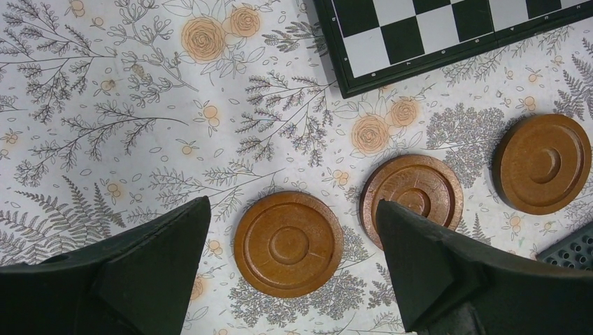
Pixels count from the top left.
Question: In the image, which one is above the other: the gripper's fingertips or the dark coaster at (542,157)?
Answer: The dark coaster at (542,157).

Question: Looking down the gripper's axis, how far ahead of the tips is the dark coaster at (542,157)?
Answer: 13.6 cm.

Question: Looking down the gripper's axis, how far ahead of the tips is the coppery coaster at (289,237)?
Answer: 6.1 cm.

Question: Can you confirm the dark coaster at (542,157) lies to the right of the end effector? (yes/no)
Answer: Yes.

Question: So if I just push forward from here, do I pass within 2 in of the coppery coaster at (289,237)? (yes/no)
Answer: No.

